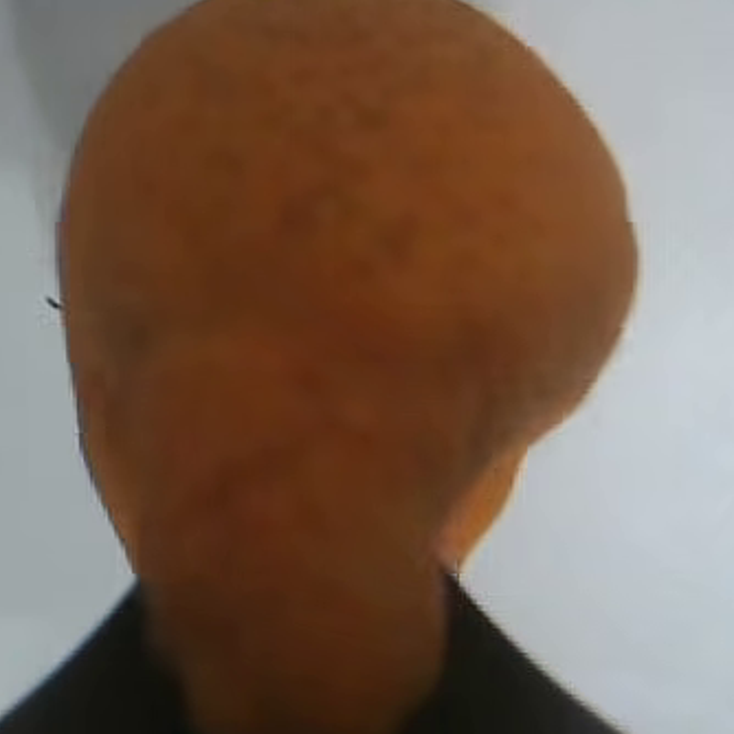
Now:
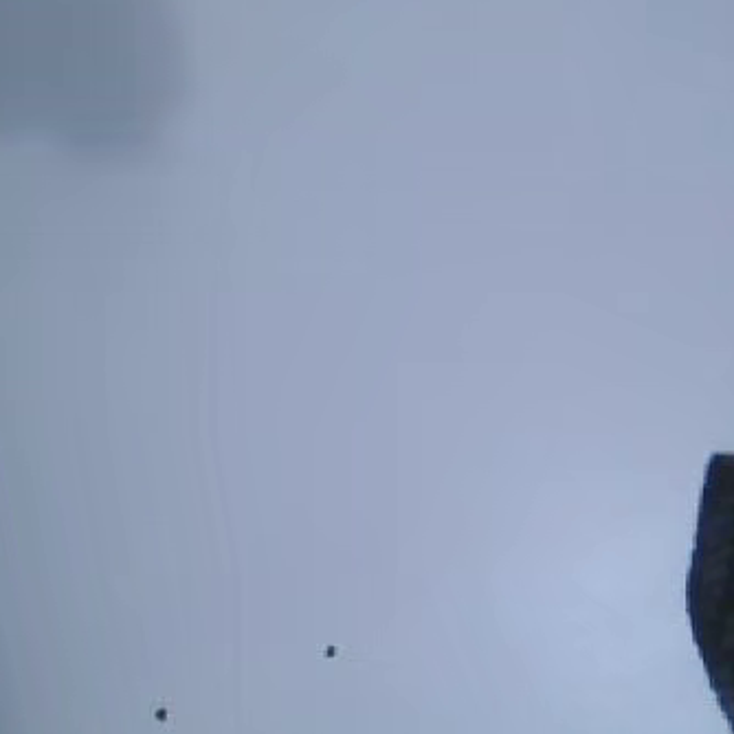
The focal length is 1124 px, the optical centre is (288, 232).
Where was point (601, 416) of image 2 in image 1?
out of view
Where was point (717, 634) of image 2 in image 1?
on the gripper
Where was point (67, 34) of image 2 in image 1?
out of view
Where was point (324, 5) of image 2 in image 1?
out of view
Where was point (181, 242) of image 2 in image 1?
out of view
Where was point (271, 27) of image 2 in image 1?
out of view
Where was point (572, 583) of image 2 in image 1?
out of view
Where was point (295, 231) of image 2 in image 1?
out of view
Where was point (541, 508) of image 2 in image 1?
out of view
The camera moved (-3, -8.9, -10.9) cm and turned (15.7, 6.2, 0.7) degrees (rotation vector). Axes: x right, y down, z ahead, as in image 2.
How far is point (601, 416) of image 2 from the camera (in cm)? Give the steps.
Same point in image 1: out of view, so can't triangulate
Depth ≈ 30.1 cm
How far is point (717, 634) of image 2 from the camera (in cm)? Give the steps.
Same point in image 1: it moves with the camera, so can't triangulate
Depth ≈ 11.7 cm
